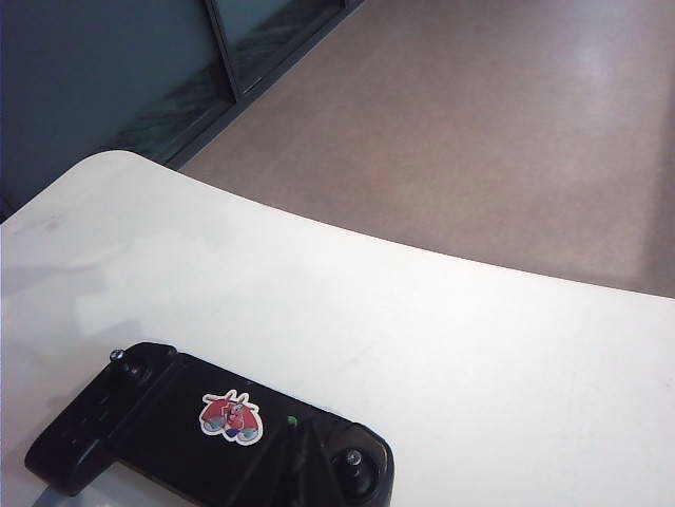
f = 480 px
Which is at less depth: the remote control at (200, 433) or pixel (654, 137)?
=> the remote control at (200, 433)
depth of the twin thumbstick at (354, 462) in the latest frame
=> 27.5 centimetres
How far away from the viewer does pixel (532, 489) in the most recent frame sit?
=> 29.4 centimetres
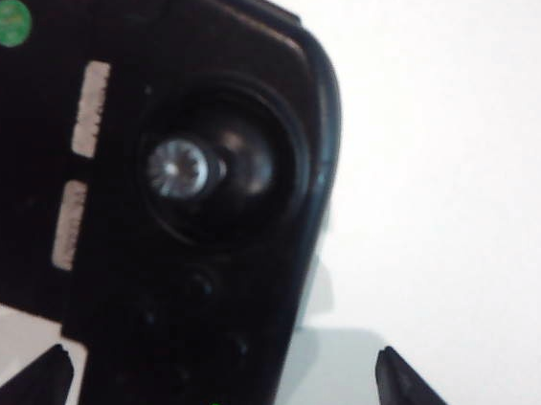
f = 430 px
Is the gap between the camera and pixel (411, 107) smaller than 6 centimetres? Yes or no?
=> no
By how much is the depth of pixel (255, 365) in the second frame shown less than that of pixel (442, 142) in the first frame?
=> 166.9 centimetres
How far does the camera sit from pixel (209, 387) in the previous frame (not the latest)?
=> 33.3 centimetres
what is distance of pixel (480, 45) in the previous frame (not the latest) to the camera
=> 218.7 centimetres
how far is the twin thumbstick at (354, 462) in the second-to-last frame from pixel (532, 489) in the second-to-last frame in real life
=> 11.3 centimetres
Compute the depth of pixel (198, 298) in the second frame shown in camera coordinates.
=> 8.2 centimetres
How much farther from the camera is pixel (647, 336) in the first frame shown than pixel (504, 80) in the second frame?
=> 25.1 centimetres
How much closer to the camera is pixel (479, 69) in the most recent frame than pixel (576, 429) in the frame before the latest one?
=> 21.2 centimetres
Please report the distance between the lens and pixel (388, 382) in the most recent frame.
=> 9.7 centimetres
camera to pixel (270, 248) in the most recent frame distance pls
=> 7.7 centimetres
